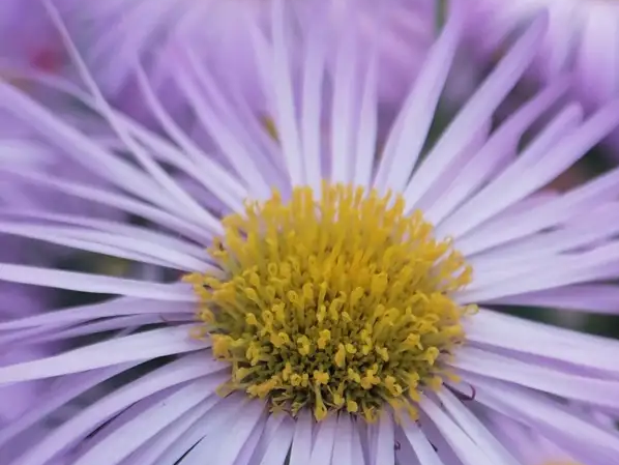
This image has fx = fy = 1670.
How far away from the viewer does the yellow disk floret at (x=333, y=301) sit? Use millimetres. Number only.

100

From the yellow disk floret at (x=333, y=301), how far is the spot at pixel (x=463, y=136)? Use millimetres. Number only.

15

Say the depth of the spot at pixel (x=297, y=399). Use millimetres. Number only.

98

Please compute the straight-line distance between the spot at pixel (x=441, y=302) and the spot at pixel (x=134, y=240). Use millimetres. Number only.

19

